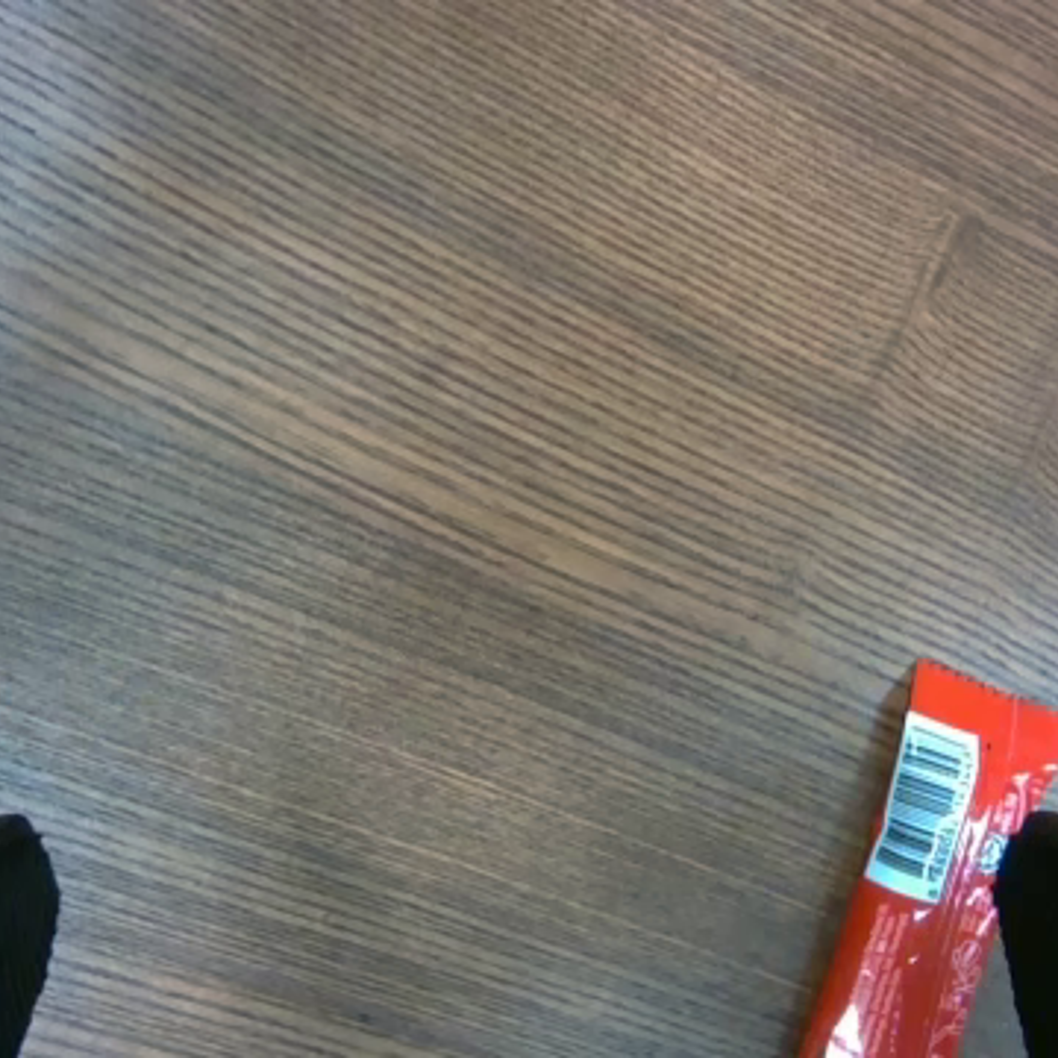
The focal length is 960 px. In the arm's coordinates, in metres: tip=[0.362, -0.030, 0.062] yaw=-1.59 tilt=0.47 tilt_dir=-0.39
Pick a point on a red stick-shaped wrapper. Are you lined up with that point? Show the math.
Red stick-shaped wrapper: at (927, 880)
Where the gripper would land: (453, 714)
Gap right in the image ≈ 0.090 m
Gap up in the image ≈ -0.033 m
Image right, in the arm's axes = (cos(yaw), sin(yaw)) = (cos(-1.59), sin(-1.59)) = (-0.019, -1.000)
Image up, in the arm's axes = (-sin(yaw), cos(yaw)) = (1.000, -0.019)
Move = gap right × image right + gap up × image up = 0.090 × (-0.019, -1.000) + (-0.033) × (1.000, -0.019) = (-0.035, -0.089) m
Target = tip + move = (0.362, -0.030) + (-0.035, -0.089) = (0.327, -0.119) m
Distance to move = √((-0.035)² + (-0.089)²) = 0.096 m
Lined up (within 0.02 m)? 0.096 ≥ 0.02, so no
